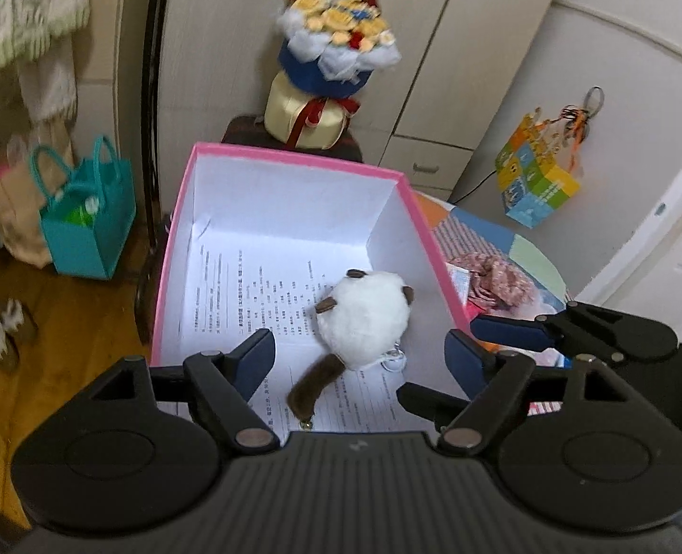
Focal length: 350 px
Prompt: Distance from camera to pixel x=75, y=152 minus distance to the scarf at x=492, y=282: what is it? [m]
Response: ~0.496 m

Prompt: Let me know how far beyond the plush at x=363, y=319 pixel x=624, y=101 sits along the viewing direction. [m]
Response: ~0.298 m

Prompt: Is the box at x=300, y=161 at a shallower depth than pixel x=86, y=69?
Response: Yes

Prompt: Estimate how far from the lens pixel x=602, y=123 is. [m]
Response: ~0.652 m

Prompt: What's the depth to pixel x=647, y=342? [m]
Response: ~0.135 m

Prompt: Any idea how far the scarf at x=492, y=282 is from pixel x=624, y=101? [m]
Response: ~0.692 m

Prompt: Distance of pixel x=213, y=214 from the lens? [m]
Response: ~0.337 m

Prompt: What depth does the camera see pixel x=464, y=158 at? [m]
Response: ~1.166 m

